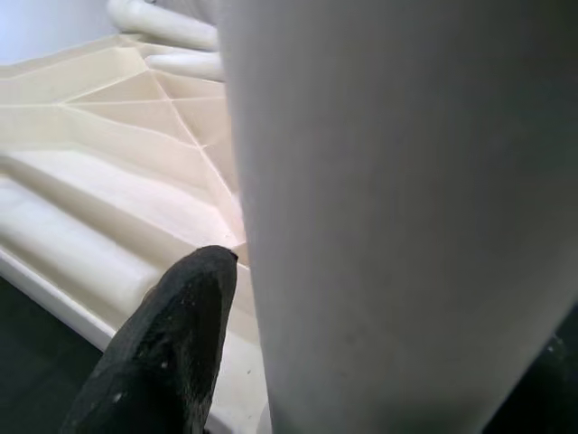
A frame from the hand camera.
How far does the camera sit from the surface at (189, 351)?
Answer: approx. 2.5in
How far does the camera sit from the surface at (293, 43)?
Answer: approx. 2.7in
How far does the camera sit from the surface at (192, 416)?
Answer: approx. 2.5in
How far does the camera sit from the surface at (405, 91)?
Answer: approx. 2.0in
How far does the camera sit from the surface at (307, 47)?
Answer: approx. 2.5in
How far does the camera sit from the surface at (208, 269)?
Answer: approx. 2.9in
